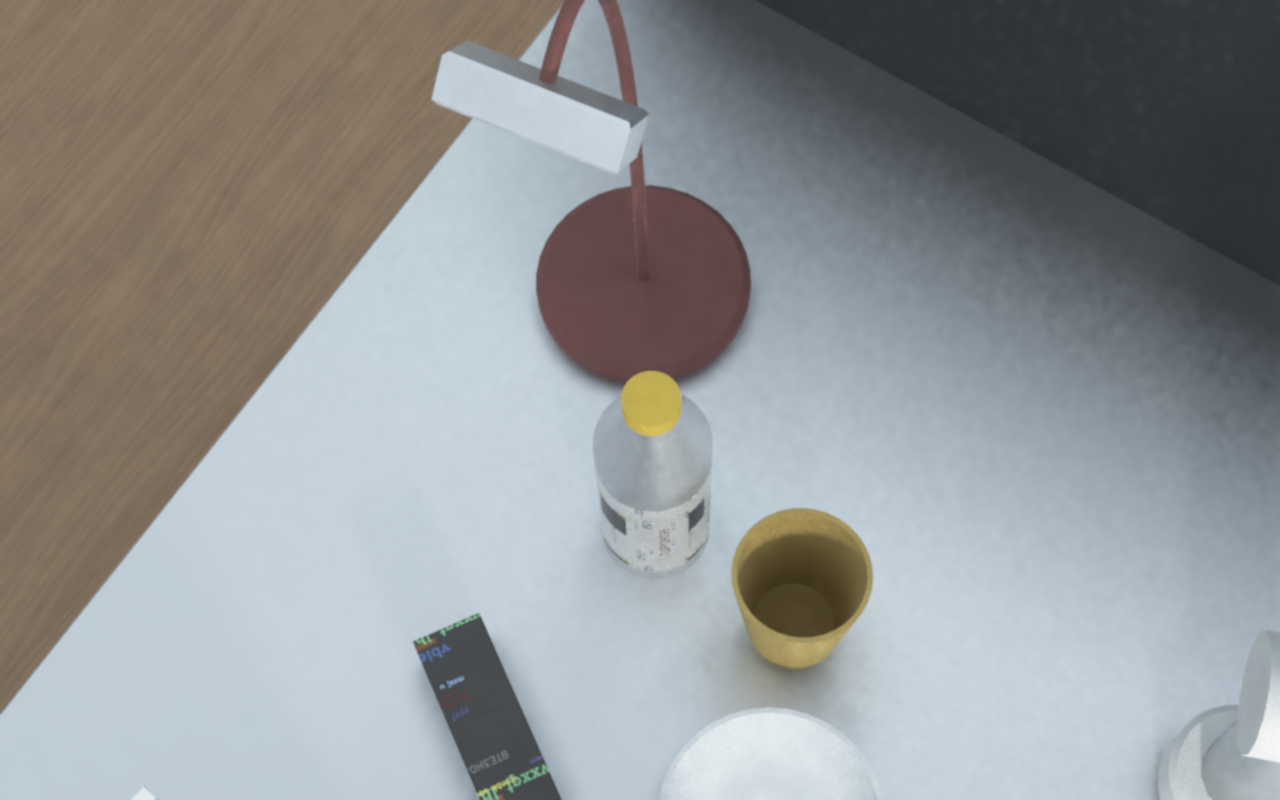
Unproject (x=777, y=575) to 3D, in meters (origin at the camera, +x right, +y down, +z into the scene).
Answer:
(0.078, 0.100, 1.178)

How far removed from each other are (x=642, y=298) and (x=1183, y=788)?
0.419 metres

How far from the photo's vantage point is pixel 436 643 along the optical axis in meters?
1.142

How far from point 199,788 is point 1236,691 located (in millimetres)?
585

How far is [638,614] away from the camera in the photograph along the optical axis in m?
1.190

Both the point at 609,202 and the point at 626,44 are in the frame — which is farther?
the point at 609,202

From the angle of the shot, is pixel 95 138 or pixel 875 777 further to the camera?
pixel 95 138

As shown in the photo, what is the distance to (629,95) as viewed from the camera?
1.037 metres

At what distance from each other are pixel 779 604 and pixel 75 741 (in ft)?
1.332

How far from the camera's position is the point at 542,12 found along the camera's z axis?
6.939ft

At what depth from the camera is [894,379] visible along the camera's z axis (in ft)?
4.081

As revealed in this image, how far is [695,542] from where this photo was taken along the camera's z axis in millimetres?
1167

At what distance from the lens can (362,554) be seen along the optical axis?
3.960ft

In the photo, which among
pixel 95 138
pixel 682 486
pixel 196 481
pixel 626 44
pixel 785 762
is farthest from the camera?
pixel 95 138

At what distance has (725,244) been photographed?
4.137 ft

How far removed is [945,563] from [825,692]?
105mm

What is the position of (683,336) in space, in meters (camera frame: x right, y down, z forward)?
(0.026, -0.038, 1.238)
